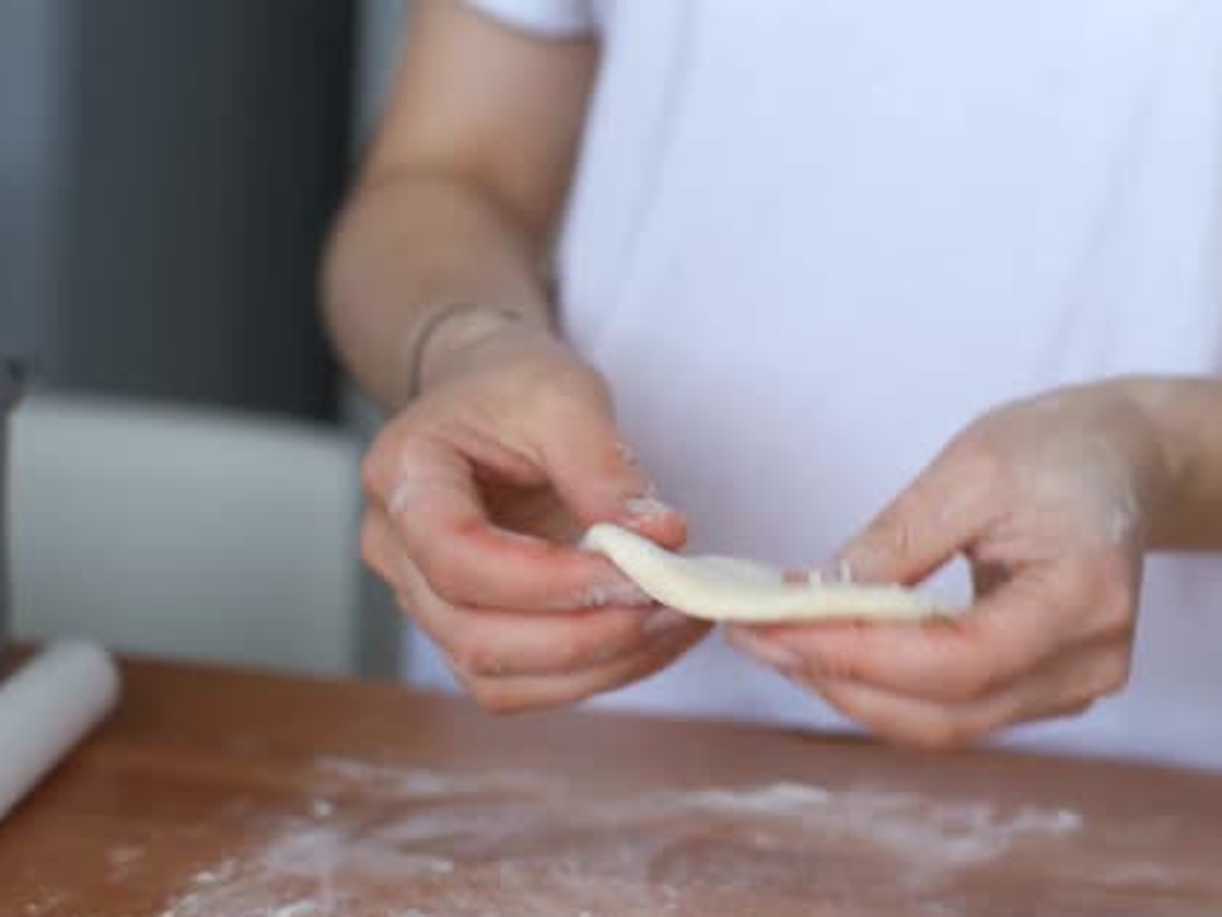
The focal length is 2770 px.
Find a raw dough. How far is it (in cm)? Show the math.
Pixel: (749, 586)
Edges: (583, 545), (944, 612)
Apparent size = √((944 - 583)² + (612 - 545)²) = 367 px
Real size ≈ 8.3 cm
Distance = focal length × real size / apparent size = 2770 × 8.3 / 367 = 62.6 cm
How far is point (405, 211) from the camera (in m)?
0.816
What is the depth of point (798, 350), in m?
0.805
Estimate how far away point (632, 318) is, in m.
0.825
